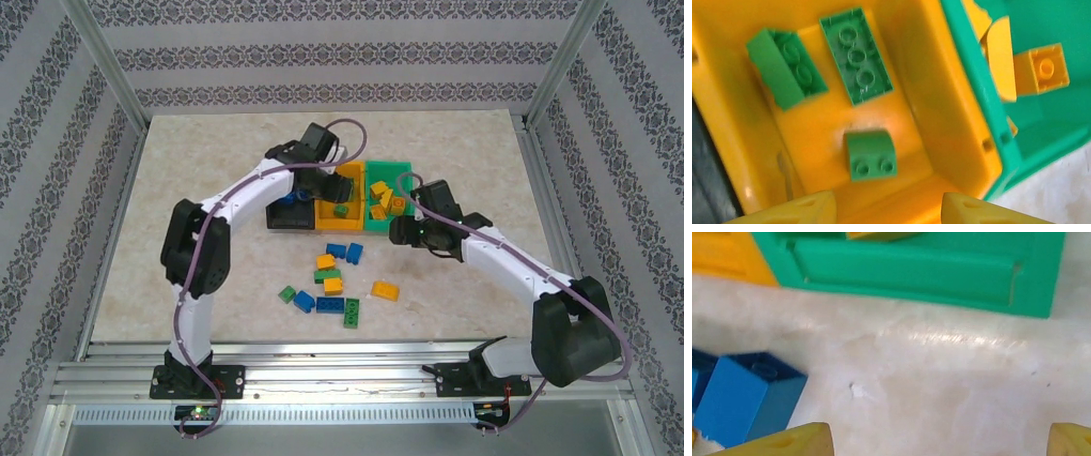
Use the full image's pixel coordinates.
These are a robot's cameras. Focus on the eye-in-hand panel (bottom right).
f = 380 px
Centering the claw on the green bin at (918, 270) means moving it 8 millimeters left and 17 millimeters up.
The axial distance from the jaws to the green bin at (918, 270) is 71 millimeters.
